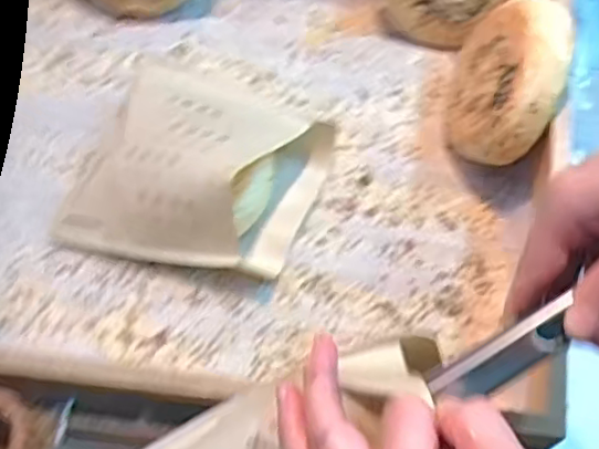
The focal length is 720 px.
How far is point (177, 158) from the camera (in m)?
0.48
